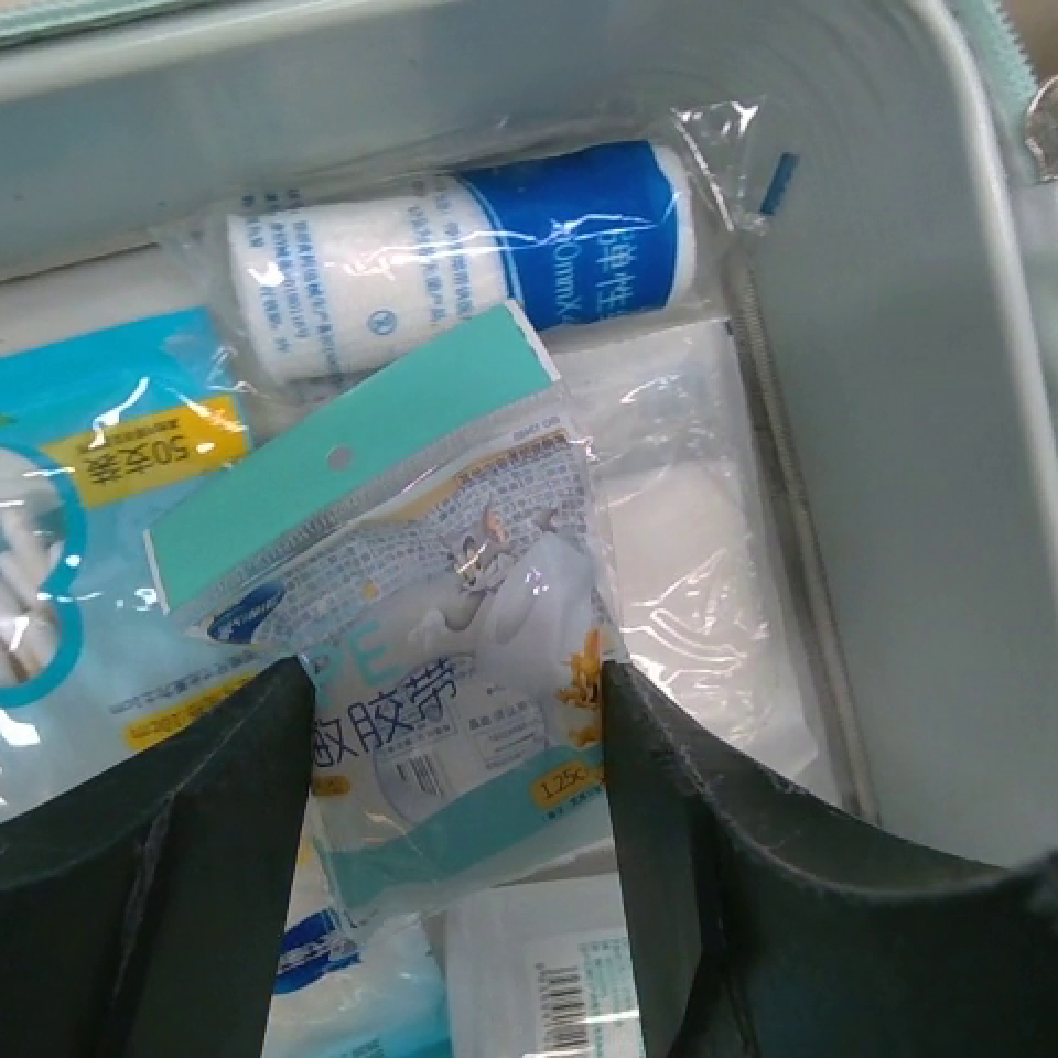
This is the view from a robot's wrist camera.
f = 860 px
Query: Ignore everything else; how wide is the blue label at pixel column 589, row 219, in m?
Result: 0.034 m
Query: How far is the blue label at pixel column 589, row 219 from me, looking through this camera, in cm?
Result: 15.0 cm
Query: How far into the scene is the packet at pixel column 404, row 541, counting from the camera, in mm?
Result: 136 mm
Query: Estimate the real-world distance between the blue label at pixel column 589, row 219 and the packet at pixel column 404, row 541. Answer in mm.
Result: 66 mm
